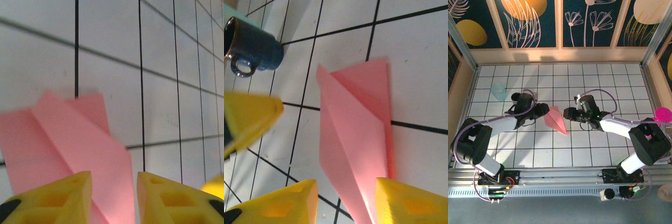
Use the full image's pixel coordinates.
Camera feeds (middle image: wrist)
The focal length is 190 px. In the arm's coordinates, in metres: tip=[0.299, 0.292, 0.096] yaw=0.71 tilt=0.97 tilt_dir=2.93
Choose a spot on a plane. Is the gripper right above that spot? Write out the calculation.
Plane: pixel (356, 140)
Spot straight below the gripper: (414, 178)
Gap right in the image ≈ -0.054 m
Gap up in the image ≈ 0.037 m
Image right, in the arm's axes = (cos(yaw), sin(yaw)) = (cos(0.71), sin(0.71)) = (0.758, 0.652)
Image up, in the arm's axes = (-sin(yaw), cos(yaw)) = (-0.652, 0.758)
Move = gap right × image right + gap up × image up = -0.054 × (0.758, 0.652) + 0.037 × (-0.652, 0.758) = (-0.065, -0.007) m
New position = tip + move = (0.299, 0.292) + (-0.065, -0.007) = (0.234, 0.285) m
Distance to move = √((-0.065)² + (-0.007)²) = 0.065 m
Lined up (within 0.02 m)? 0.065 ≥ 0.02, so no
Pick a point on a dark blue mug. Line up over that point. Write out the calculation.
Dark blue mug: pixel (251, 46)
Spot straight below the gripper: (414, 178)
Gap right in the image ≈ -0.193 m
Gap up in the image ≈ 0.185 m
Image right, in the arm's axes = (cos(yaw), sin(yaw)) = (cos(0.71), sin(0.71)) = (0.758, 0.652)
Image up, in the arm's axes = (-sin(yaw), cos(yaw)) = (-0.652, 0.758)
Move = gap right × image right + gap up × image up = -0.193 × (0.758, 0.652) + 0.185 × (-0.652, 0.758) = (-0.267, 0.014) m
New position = tip + move = (0.299, 0.292) + (-0.267, 0.014) = (0.032, 0.306) m
Distance to move = √((-0.267)² + 0.014²) = 0.267 m
Lined up to begin with (within 0.02 m)? 0.267 ≥ 0.02, so no
